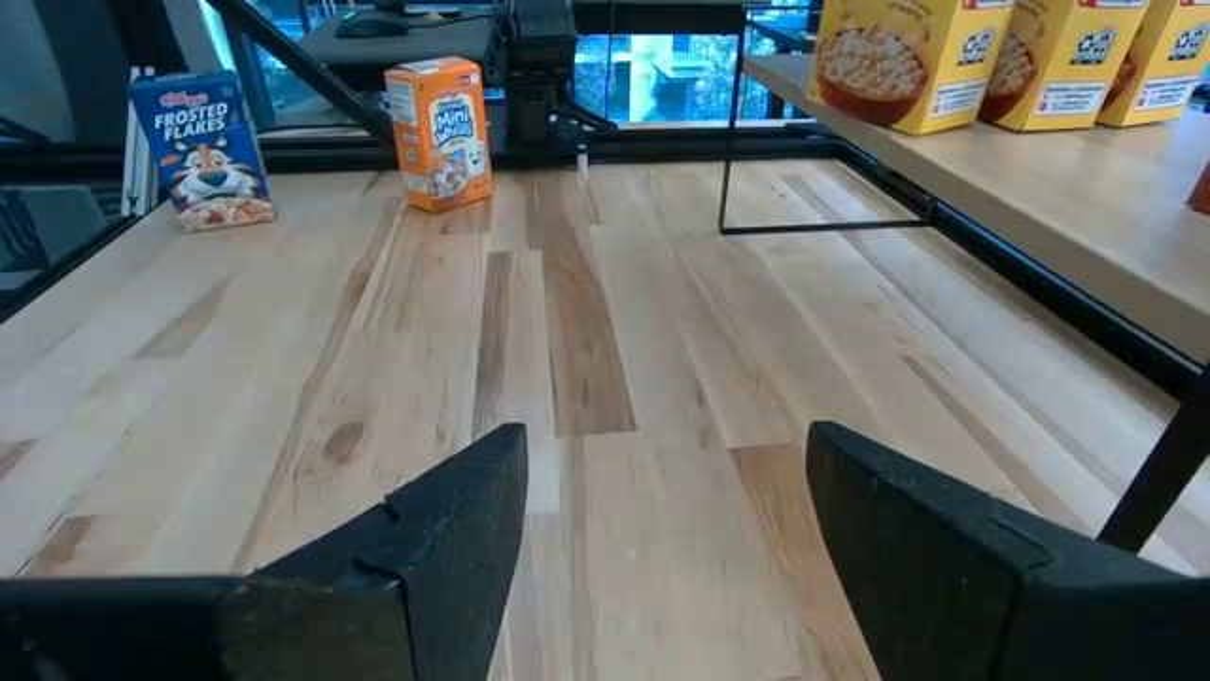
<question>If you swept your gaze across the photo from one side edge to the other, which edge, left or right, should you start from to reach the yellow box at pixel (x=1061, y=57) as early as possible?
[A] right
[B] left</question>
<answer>A</answer>
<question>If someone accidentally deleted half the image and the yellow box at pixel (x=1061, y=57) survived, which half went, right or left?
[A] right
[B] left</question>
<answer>B</answer>
